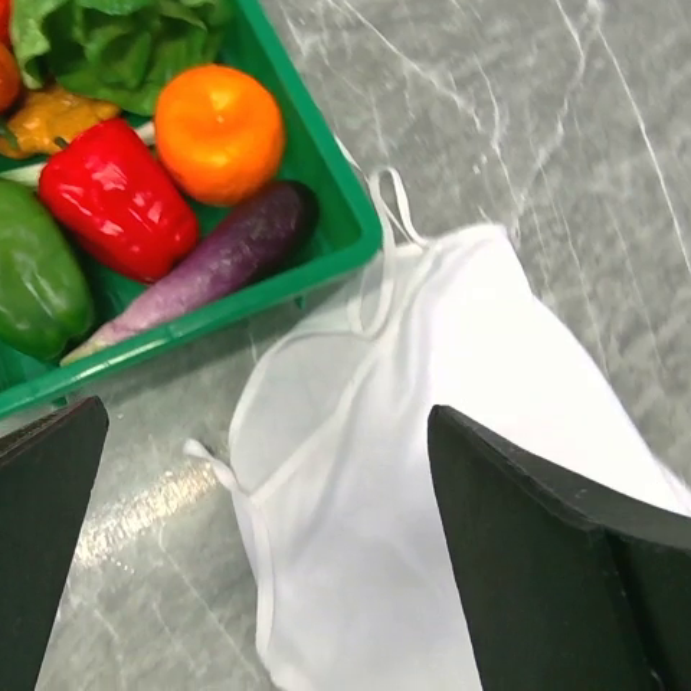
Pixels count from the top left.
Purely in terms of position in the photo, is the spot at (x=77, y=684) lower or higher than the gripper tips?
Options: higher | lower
lower
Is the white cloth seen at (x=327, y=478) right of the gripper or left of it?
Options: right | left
right
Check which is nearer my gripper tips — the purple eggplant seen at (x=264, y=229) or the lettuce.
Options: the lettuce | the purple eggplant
the purple eggplant
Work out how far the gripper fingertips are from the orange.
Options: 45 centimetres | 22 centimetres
22 centimetres
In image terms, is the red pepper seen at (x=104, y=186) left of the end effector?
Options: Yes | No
Yes
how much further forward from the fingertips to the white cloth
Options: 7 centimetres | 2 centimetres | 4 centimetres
7 centimetres
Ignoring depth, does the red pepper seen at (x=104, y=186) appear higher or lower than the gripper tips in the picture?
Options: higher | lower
higher
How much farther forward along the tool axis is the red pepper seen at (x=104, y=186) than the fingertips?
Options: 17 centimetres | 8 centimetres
17 centimetres
